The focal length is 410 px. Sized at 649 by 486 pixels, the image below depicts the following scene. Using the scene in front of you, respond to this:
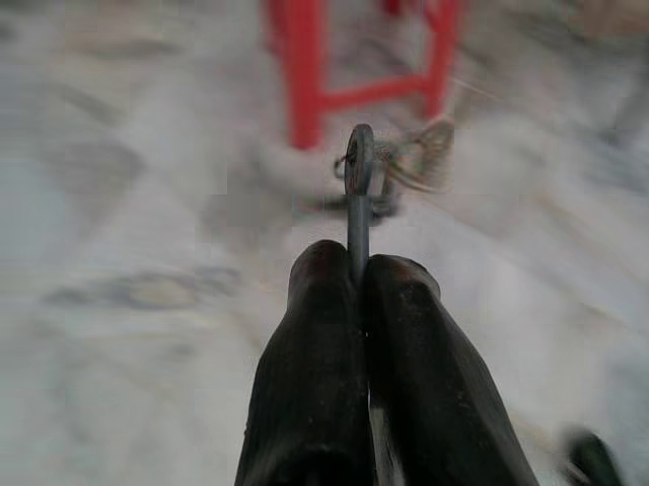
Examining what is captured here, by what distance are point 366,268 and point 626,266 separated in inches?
35.02

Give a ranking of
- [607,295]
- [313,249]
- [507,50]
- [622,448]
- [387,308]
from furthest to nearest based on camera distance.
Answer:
[507,50], [607,295], [622,448], [313,249], [387,308]

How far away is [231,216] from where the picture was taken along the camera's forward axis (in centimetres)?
80.2

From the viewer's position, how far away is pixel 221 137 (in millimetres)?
861

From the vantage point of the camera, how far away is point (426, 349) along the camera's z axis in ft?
0.20

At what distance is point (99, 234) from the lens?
0.80 m

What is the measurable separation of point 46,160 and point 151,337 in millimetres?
458

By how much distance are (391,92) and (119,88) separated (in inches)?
23.87

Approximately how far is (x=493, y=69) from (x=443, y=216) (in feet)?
1.21

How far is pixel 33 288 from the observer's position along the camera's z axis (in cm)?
78.5

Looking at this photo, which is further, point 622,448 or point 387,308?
point 622,448

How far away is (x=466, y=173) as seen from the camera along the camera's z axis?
835 millimetres

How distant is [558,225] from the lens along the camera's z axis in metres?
0.80

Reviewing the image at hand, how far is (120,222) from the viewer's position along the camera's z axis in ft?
2.65

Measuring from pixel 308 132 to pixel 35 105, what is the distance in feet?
2.07

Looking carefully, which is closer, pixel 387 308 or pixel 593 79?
pixel 387 308

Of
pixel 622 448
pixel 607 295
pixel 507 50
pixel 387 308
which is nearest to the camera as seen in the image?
pixel 387 308

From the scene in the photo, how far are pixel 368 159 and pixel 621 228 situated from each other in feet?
2.95

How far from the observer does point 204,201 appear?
813mm

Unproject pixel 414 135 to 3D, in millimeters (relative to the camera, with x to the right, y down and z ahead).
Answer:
(179, -226, 864)

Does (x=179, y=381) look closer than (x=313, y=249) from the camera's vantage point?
No

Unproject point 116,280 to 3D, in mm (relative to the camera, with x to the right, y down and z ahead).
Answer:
(-402, 72, 775)

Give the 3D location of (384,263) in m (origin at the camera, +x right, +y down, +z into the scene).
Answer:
(0.011, 0.004, 0.083)
